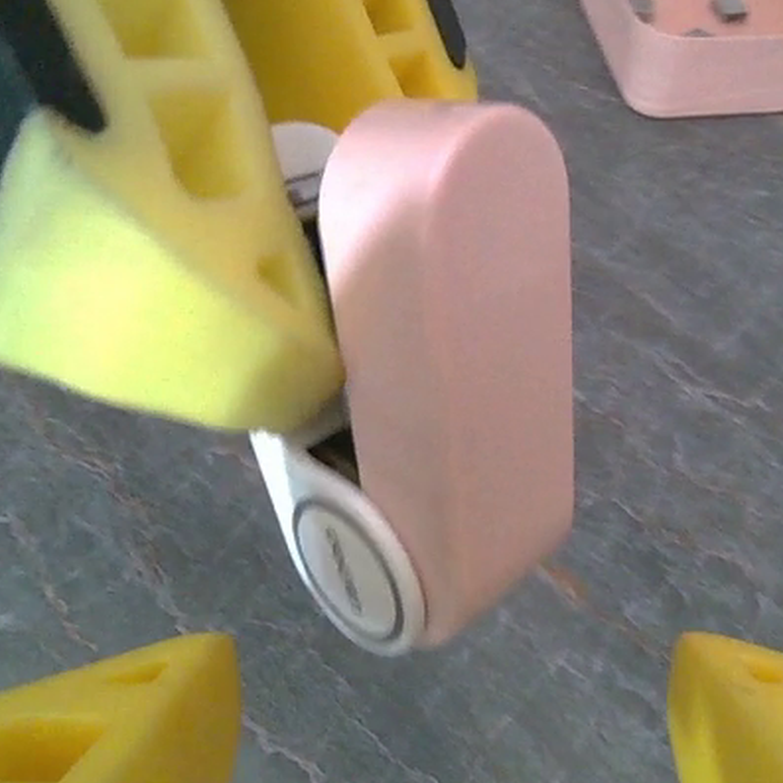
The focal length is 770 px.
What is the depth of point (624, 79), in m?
0.35
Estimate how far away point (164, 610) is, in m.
0.21
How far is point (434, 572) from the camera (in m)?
0.09
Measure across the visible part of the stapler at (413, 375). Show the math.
True span ≈ 6.1 cm
Edges: (413, 101), (413, 645)
Span in the image = 645 − 101 = 544 px
